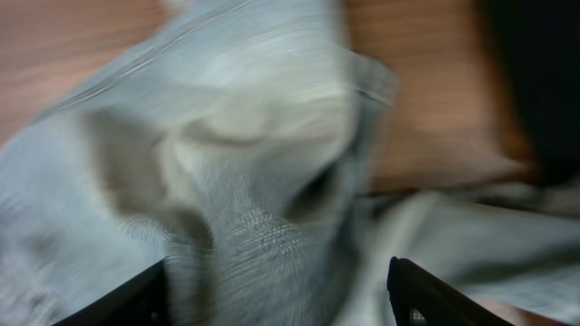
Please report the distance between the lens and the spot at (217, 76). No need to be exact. Roughly 23 centimetres
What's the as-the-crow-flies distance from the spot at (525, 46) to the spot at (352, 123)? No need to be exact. Roughly 13 centimetres
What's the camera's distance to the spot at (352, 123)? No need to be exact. Roughly 22 centimetres
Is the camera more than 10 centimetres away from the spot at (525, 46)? Yes
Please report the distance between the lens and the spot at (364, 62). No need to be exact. Roughly 22 centimetres
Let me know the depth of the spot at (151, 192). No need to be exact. Roughly 24 centimetres
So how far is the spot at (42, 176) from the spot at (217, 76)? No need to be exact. Roughly 17 centimetres
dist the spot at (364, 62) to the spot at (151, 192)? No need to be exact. Roughly 19 centimetres
